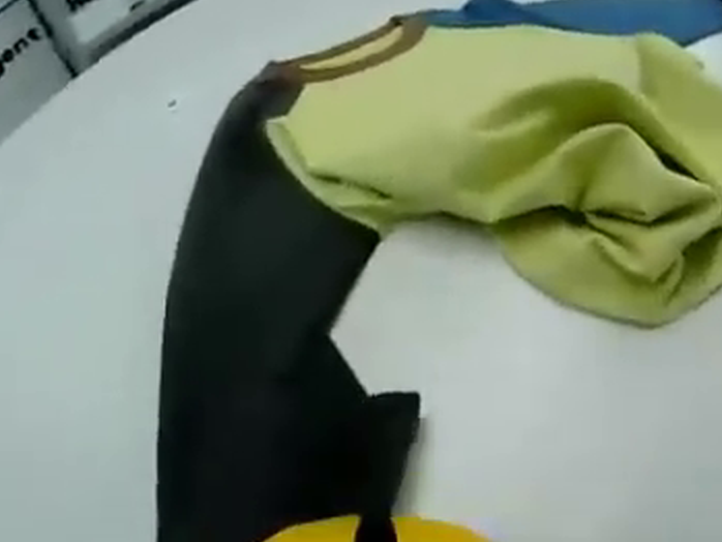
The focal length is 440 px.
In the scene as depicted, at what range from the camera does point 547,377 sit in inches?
5.36

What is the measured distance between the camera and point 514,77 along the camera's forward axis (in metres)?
0.25

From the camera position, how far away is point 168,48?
21.54 inches

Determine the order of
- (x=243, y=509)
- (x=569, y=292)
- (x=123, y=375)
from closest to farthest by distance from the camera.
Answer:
(x=243, y=509) → (x=569, y=292) → (x=123, y=375)

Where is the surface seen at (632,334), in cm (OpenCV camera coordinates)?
(9.8, 2.1, 13.7)

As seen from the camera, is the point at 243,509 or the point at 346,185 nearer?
the point at 243,509

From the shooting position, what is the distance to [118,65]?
0.62m

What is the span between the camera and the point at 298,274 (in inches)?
7.16

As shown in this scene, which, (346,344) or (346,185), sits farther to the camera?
(346,185)

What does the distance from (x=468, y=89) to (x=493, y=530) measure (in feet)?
0.77

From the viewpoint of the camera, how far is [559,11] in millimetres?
322

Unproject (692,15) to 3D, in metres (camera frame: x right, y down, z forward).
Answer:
(0.334, -0.278, 0.297)

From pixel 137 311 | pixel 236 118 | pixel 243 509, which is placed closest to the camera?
pixel 243 509

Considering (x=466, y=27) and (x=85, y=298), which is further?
(x=466, y=27)

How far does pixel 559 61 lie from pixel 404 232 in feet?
0.61

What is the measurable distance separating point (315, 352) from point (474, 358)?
58 mm

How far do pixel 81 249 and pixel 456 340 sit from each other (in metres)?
0.26

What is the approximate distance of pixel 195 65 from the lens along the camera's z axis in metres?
0.44

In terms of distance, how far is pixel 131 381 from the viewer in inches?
7.03

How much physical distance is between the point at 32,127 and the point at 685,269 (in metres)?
0.89

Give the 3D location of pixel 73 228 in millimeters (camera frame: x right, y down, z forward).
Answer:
(-219, -38, 283)

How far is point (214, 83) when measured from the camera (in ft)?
1.23

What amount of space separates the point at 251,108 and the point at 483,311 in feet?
0.68
